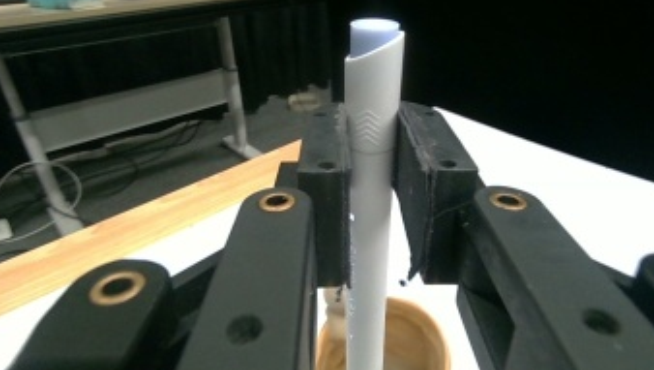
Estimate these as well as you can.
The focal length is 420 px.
The camera's distance to the spot at pixel (x=536, y=4) comes out to 0.696 m.
Looking through the camera, the spot at pixel (x=589, y=239) is about 0.383 m away.
The spot at pixel (x=215, y=142) appears at a camera distance of 2.039 m.
Given the spot at pixel (x=213, y=144) and the spot at pixel (x=635, y=92), the farther one from the lens is the spot at pixel (x=213, y=144).
From the lens, the spot at pixel (x=95, y=262) is about 0.391 m away.
The range from the camera to the spot at pixel (x=298, y=47) is 2.286 m.
